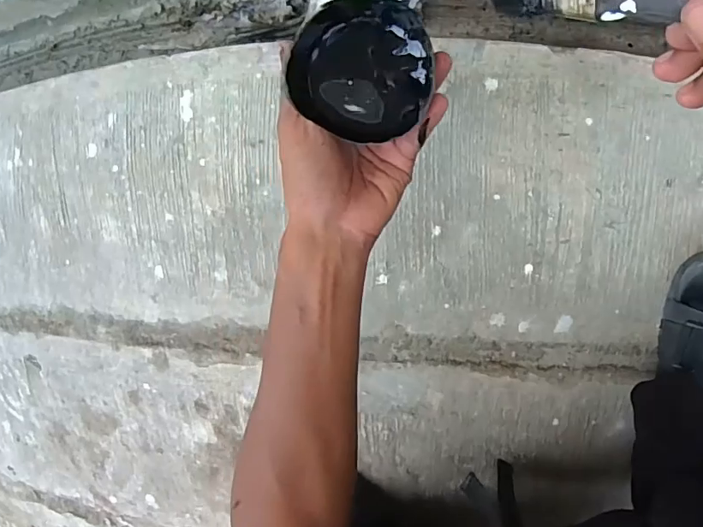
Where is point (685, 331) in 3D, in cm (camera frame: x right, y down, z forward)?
(30.6, 6.2, 41.6)

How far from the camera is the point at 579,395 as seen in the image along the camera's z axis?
0.502 m

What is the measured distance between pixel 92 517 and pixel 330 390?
0.677m

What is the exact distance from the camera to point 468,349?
0.517 metres

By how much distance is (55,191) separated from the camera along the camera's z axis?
1.838 ft

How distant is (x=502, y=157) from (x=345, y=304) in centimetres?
22.8

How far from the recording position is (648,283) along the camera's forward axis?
1.493ft

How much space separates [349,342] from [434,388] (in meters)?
0.238

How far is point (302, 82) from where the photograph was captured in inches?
11.90

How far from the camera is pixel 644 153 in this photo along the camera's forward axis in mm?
426

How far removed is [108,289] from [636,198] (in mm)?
579

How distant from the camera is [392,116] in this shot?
0.302 meters

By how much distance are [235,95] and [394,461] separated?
0.424 m

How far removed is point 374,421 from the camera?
0.558 m

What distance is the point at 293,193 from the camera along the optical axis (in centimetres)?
30.8

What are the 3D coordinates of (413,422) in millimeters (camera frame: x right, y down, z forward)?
(63, 171, 549)

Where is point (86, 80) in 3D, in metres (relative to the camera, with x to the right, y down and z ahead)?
(-0.310, -0.202, 0.515)
